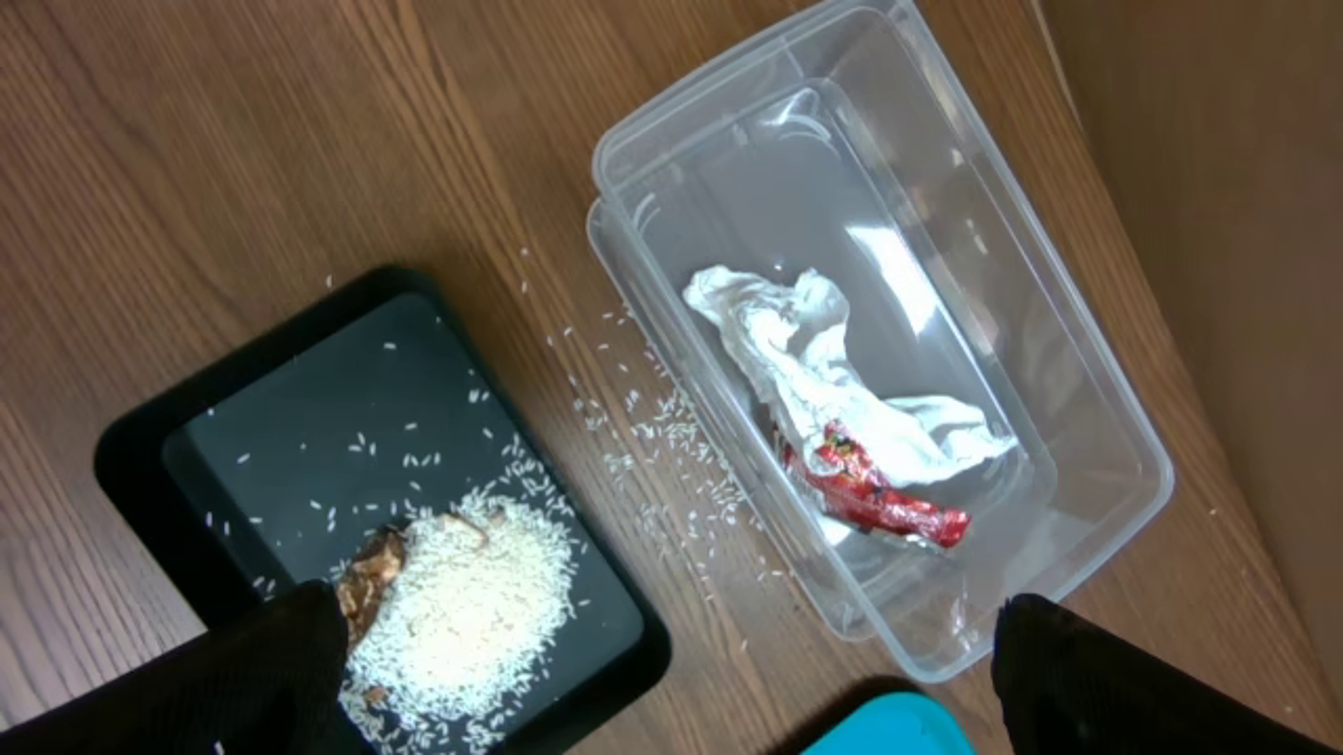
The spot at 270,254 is 0 mm above the table.
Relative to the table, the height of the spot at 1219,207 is 61 mm.
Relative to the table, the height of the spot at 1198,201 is 49 mm.
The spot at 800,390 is 64 mm above the table.
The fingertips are 319 mm off the table.
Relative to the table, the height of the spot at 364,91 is 0 mm.
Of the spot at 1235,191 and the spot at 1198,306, the spot at 1198,306 is lower.
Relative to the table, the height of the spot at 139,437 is 22 mm.
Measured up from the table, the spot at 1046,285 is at 93 mm.
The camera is 412 mm above the table.
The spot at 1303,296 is 89 mm above the table.
